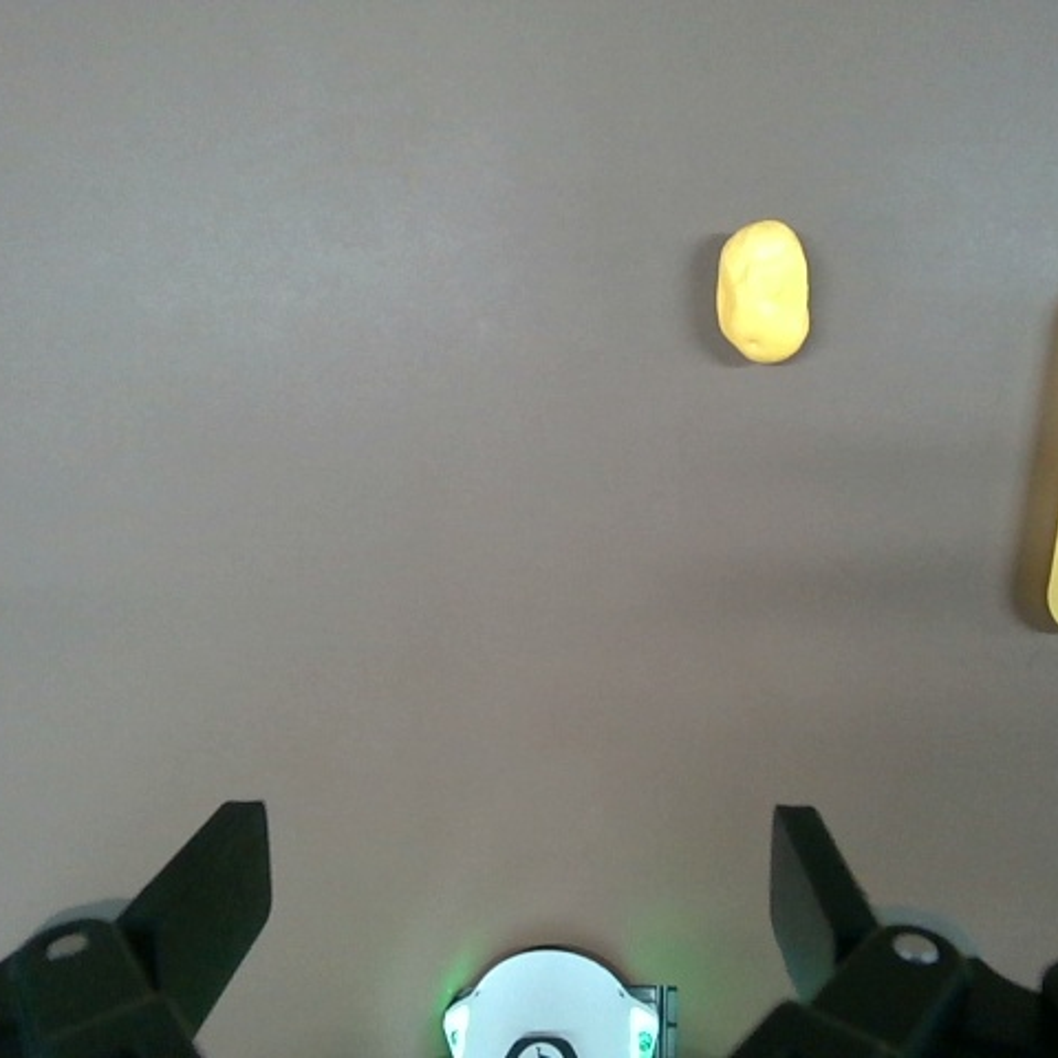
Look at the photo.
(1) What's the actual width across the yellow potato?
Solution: About 59 mm
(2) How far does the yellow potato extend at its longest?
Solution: About 90 mm
